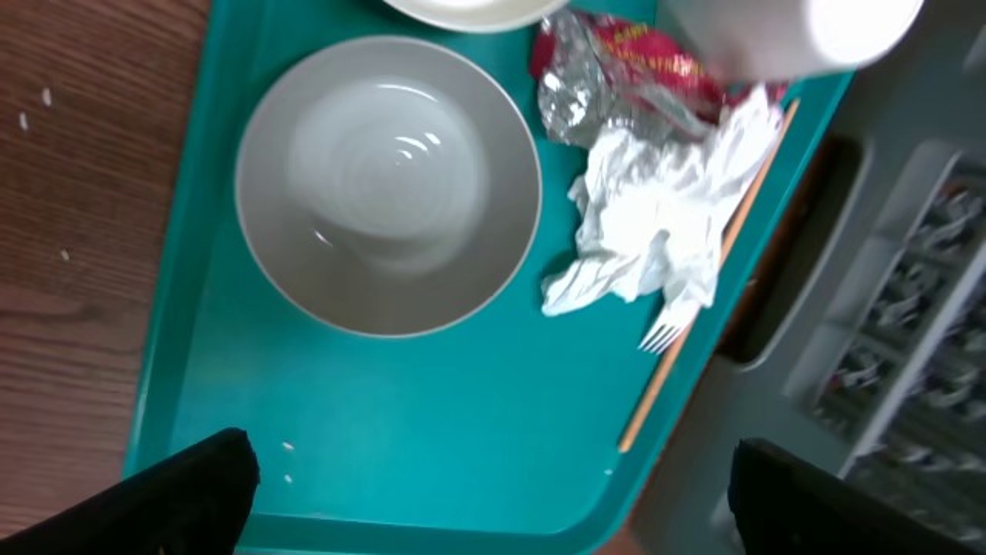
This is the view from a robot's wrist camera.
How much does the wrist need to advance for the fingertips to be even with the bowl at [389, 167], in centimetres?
16.4 cm ahead.
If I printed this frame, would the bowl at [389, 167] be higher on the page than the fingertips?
Yes.
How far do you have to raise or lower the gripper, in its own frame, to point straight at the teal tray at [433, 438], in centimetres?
It's 14.7 cm down.
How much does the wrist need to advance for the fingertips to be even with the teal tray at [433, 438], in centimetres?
15.7 cm ahead.
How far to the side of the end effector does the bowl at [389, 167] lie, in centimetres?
About 5.0 cm left.
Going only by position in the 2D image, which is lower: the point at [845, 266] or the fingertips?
In the 2D image, the fingertips appear lower than the point at [845, 266].
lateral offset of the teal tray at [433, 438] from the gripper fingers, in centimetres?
Looks like 3.7 cm left.
